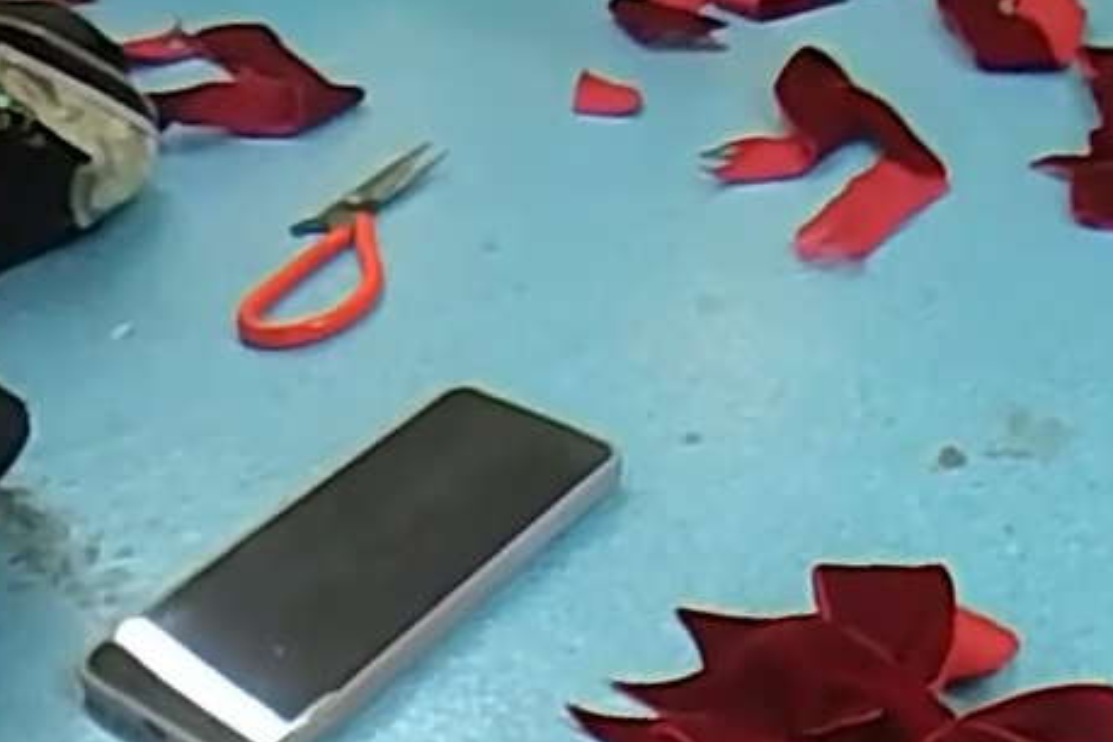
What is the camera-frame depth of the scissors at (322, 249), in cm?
66.9
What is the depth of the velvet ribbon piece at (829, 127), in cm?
72.2
